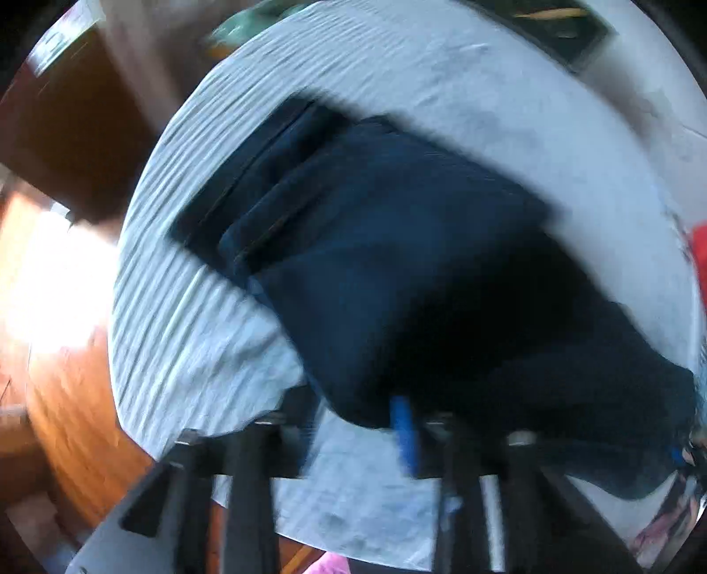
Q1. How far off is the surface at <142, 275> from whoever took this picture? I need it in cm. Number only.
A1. 14.0

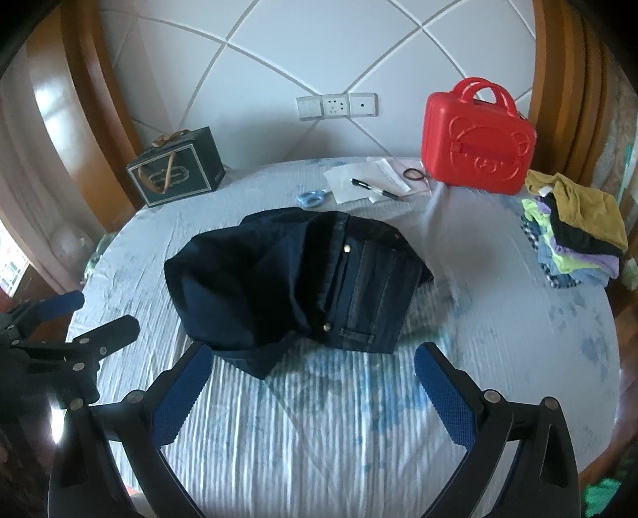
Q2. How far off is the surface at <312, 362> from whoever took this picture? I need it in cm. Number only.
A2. 33.5

